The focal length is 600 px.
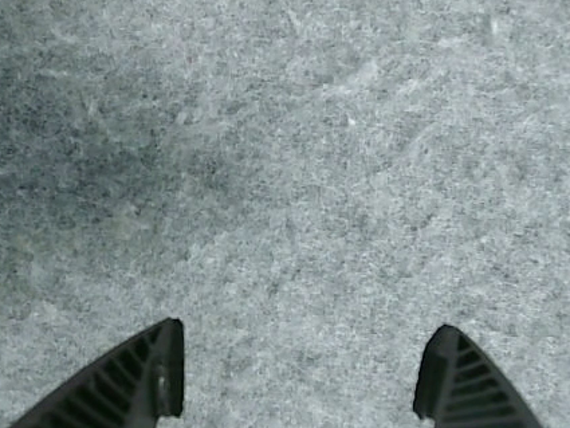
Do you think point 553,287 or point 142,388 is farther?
point 553,287

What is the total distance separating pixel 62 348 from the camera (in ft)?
0.610

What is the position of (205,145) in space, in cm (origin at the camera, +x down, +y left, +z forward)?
(-2.2, 2.6, 19.7)

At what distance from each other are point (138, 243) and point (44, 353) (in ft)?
0.147

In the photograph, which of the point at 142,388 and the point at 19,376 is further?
the point at 19,376

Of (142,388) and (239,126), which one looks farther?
(239,126)

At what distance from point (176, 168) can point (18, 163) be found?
5.0 centimetres

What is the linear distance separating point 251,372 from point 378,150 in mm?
84

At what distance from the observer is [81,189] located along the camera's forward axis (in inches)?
7.55

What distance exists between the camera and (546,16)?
0.700ft

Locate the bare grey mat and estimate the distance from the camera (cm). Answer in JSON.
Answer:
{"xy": [262, 110], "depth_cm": 20.0}

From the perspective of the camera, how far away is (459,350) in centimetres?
11.4

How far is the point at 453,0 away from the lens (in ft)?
0.692

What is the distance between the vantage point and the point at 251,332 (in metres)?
0.193

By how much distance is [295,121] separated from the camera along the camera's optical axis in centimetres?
20.1

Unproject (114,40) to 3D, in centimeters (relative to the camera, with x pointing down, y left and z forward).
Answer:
(-5.7, 5.6, 19.8)

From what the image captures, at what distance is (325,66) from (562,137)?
0.083 metres

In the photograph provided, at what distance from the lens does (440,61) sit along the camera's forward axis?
208 millimetres
